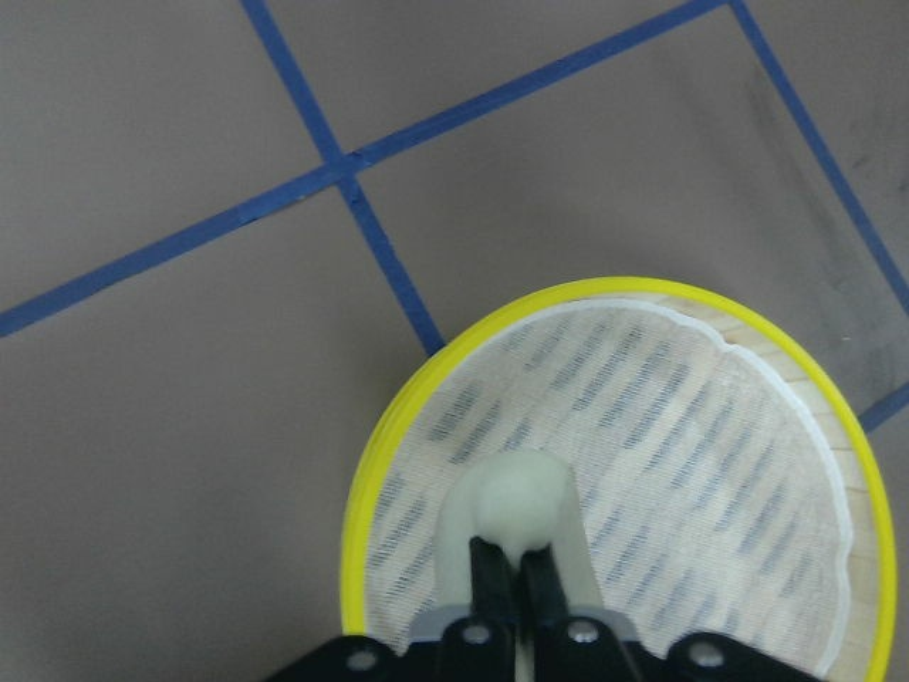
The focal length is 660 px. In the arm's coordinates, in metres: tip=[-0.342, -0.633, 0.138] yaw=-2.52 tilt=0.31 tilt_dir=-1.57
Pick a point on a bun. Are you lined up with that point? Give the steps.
Bun: pixel (514, 500)
Going straight down, the gripper lands at: (440, 523)
Offset right in the picture: about -0.002 m
Offset up in the picture: about 0.020 m
Picture right, in the arm's axes = (cos(yaw), sin(yaw)) = (cos(-2.52), sin(-2.52)) = (-0.813, -0.582)
Picture up, in the arm's axes = (-sin(yaw), cos(yaw)) = (0.582, -0.813)
Move = offset right * picture right + offset up * picture up = -0.002 * (-0.813, -0.582) + 0.020 * (0.582, -0.813) = (0.013, -0.015) m
New position = tip + move = (-0.342, -0.633) + (0.013, -0.015) = (-0.329, -0.648) m
Length of the move = sqrt(0.013^2 + (-0.015)^2) = 0.01985 m
Lined up (within 0.02 m)? 0.01985 < 0.02, so yes
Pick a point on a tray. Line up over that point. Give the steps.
Tray: pixel (381, 441)
Going straight down, the gripper lands at: (440, 523)
Offset right in the picture: about -0.026 m
Offset up in the picture: about 0.034 m
Picture right, in the arm's axes = (cos(yaw), sin(yaw)) = (cos(-2.52), sin(-2.52)) = (-0.813, -0.582)
Picture up, in the arm's axes = (-sin(yaw), cos(yaw)) = (0.582, -0.813)
Move = offset right * picture right + offset up * picture up = -0.026 * (-0.813, -0.582) + 0.034 * (0.582, -0.813) = (0.041, -0.013) m
New position = tip + move = (-0.342, -0.633) + (0.041, -0.013) = (-0.301, -0.646) m
Length of the move = sqrt(0.041^2 + (-0.013)^2) = 0.043 m
Lined up to begin with (within 0.02 m)? 0.043 >= 0.02, so no
